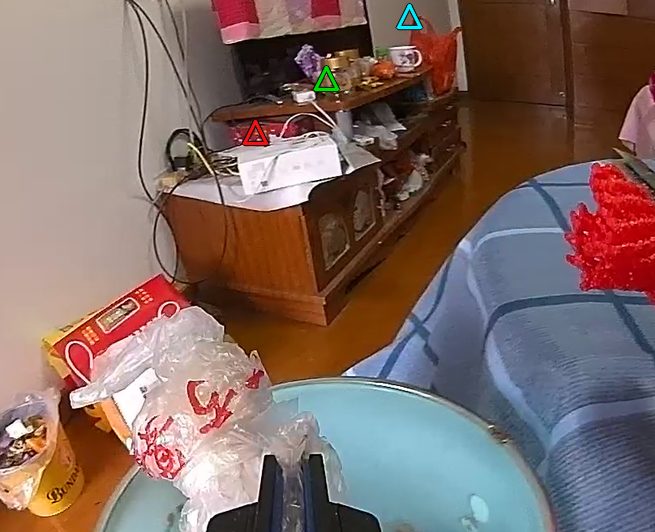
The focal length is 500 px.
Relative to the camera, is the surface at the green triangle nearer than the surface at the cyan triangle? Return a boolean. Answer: True
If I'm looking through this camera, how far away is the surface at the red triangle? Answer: Somewhere near 5.0 feet.
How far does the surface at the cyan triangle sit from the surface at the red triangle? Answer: About 6.8 feet.
